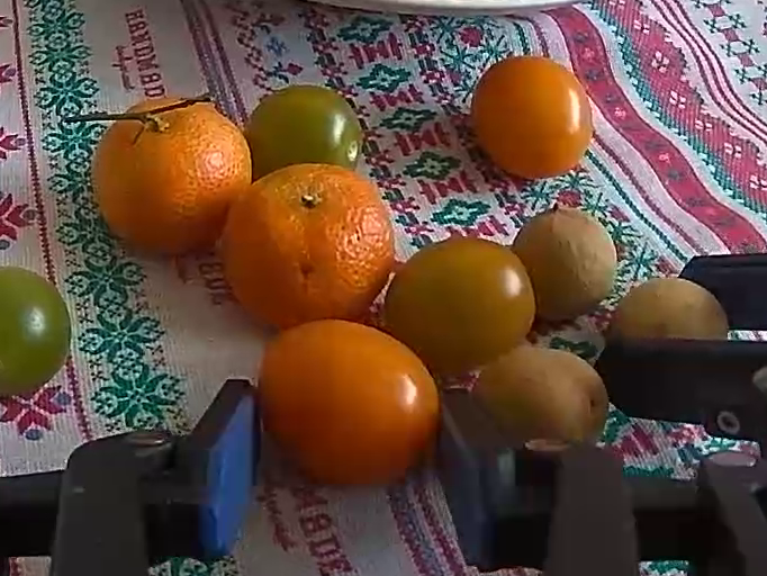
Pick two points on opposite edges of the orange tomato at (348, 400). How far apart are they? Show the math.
Physical size: about 3.0 cm
Opposite edges: (348, 322), (348, 486)
Apparent size = 486 - 322 = 164 px
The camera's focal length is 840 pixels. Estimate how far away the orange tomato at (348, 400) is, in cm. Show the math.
Distance = focal length * physical size / apparent size = 840 * 3.0 / 164 = 15.4 cm
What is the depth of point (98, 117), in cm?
22.8
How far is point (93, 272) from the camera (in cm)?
19.3
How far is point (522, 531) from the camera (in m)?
0.10
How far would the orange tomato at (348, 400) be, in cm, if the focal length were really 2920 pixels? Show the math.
Distance = focal length * physical size / apparent size = 2920 * 3.0 / 164 = 53.4 cm
